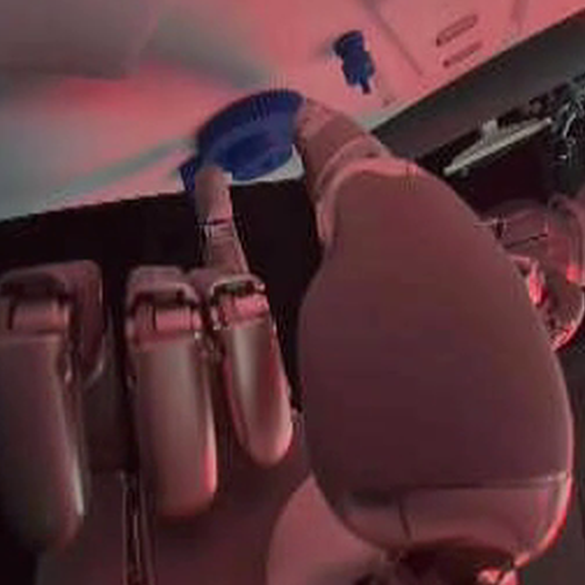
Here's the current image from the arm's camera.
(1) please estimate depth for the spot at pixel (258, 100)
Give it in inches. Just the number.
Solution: 5.0
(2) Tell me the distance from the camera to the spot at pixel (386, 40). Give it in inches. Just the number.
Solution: 4.7
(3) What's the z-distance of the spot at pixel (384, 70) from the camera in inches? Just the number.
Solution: 5.8
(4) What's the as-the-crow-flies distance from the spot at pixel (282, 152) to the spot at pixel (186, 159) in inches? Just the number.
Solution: 2.1
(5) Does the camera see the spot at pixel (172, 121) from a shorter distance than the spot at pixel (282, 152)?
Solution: Yes
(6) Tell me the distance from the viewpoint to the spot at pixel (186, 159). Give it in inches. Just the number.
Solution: 6.3
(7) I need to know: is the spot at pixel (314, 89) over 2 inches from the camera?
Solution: Yes
